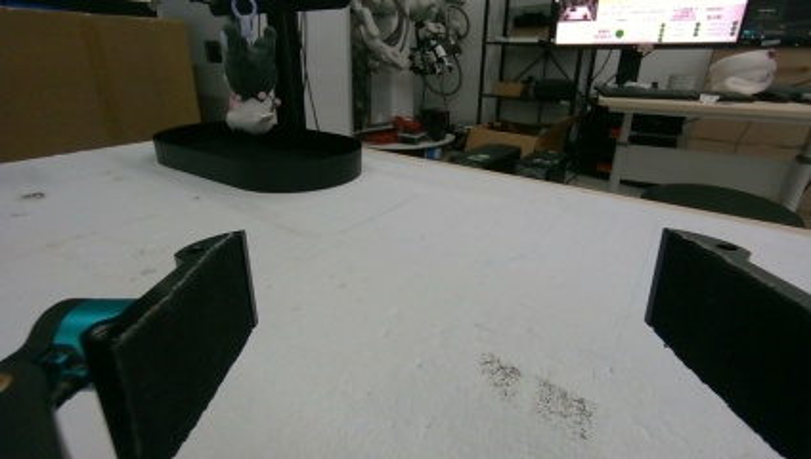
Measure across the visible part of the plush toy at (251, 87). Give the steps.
Physical size ≈ 10.6 cm
Edges: (250, 44), (254, 132)
Apparent size = √((254 − 250)² + (132 − 44)²) = 88 px
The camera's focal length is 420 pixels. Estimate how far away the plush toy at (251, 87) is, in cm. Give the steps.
Depth = focal length × physical size / apparent size = 420 × 10.6 / 88 = 50.6 cm
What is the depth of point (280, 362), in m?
0.191
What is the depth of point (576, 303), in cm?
23.8
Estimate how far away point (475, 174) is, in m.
0.473
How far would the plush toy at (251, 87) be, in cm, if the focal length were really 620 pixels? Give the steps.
Depth = focal length × physical size / apparent size = 620 × 10.6 / 88 = 74.7 cm
